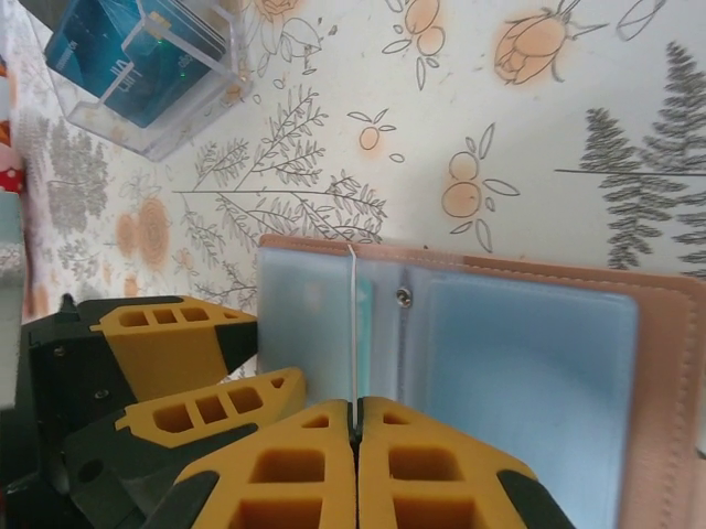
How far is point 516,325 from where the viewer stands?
11.9 centimetres

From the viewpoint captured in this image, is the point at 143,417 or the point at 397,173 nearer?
the point at 143,417

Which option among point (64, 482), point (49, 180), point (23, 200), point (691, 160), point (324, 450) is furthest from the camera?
point (23, 200)

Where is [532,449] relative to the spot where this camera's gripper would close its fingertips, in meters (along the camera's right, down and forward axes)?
(0.048, 0.017, 0.025)

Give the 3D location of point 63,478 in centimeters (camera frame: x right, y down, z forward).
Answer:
(-7.9, 5.9, 11.7)

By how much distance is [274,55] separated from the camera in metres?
0.185

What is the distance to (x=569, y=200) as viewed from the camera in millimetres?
113

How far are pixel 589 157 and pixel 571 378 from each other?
2.22 inches

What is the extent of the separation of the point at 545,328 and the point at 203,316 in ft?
0.442

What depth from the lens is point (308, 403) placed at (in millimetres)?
168

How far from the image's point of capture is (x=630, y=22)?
0.101m

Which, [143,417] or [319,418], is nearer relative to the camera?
[319,418]

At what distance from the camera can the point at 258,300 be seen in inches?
7.38

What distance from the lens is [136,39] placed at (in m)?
0.176

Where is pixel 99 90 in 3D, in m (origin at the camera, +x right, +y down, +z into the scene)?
(-0.134, -0.091, 0.227)

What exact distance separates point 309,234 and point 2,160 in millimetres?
432

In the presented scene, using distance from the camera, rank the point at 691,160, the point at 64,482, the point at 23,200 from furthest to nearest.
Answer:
the point at 23,200, the point at 64,482, the point at 691,160

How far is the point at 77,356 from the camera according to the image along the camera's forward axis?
15.0 centimetres

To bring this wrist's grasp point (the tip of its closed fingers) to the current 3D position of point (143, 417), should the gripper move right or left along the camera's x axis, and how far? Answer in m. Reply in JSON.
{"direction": "left", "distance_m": 0.061}

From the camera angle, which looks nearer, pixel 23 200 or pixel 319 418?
pixel 319 418

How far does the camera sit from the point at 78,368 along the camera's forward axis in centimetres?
15.2

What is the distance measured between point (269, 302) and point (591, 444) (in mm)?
123

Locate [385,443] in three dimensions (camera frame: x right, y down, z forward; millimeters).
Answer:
(5, 30, 71)

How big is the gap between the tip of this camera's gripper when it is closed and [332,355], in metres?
0.065

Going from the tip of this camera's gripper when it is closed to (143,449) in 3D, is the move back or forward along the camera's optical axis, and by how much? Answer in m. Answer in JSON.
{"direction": "forward", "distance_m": 0.021}

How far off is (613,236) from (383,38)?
9.8 centimetres

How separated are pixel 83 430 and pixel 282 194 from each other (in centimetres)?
11.2
